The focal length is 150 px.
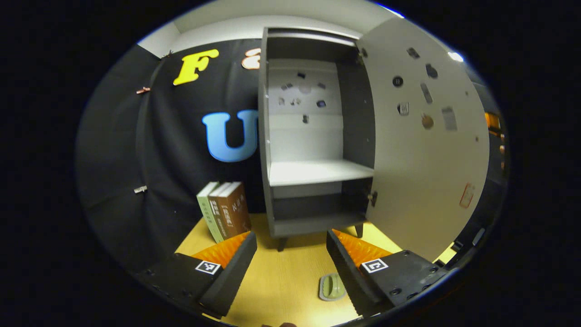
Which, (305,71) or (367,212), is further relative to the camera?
(305,71)

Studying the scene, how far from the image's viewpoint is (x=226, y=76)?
0.65 meters

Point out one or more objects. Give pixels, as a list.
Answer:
- bench (286, 281)

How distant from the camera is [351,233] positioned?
534 millimetres

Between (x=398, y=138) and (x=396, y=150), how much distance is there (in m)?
0.04

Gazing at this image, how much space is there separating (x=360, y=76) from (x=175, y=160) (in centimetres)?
106.7

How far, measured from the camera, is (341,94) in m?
0.64

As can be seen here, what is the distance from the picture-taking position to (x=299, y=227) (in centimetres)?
45.5

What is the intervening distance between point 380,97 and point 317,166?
0.38 meters

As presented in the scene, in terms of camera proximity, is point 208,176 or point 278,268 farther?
point 208,176

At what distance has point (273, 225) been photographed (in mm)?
426

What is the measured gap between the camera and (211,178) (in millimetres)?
755

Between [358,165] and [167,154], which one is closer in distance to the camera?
[358,165]

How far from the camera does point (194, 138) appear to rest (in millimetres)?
686

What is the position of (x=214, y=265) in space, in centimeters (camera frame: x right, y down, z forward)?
(-5.4, 8.1, 6.9)

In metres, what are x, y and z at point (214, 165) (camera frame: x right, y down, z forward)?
(-0.419, -0.002, 0.745)

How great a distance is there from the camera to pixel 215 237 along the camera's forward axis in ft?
1.55

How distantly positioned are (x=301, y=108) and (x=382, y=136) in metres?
0.40
